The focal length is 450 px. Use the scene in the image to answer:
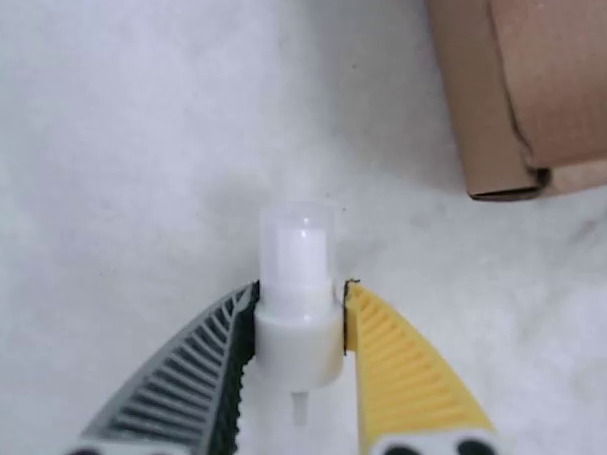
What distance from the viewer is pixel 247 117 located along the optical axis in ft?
0.472

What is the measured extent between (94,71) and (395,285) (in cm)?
12.0

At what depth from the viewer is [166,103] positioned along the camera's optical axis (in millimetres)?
147

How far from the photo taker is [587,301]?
0.430 feet

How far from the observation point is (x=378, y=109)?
13.9cm

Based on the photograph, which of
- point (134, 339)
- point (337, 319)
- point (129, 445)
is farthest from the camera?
point (134, 339)

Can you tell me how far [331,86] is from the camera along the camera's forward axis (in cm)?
14.1

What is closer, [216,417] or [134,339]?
[216,417]

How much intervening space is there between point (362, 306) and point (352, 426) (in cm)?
4.7

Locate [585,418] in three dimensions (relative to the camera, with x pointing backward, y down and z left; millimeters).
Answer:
(-131, 56, -83)

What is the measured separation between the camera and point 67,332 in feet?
0.496

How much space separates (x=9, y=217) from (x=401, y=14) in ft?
0.473

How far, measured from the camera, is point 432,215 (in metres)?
0.137

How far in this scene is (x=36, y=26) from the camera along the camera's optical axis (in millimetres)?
154

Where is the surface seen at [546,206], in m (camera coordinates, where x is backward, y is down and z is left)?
(-0.133, -0.006, -0.072)

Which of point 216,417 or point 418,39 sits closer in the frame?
point 216,417

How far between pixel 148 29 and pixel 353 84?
0.069m
